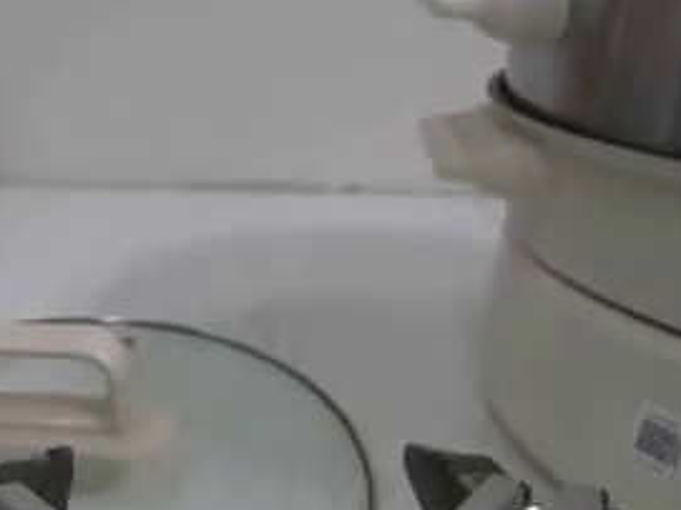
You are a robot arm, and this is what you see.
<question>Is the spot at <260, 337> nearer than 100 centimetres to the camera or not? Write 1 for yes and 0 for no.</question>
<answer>1</answer>
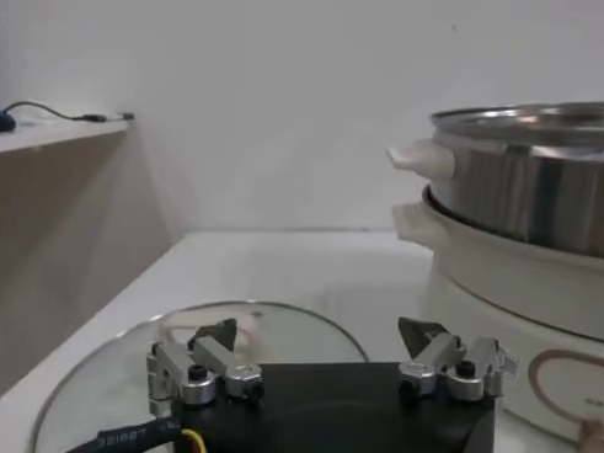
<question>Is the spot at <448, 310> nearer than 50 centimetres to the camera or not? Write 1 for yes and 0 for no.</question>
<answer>1</answer>
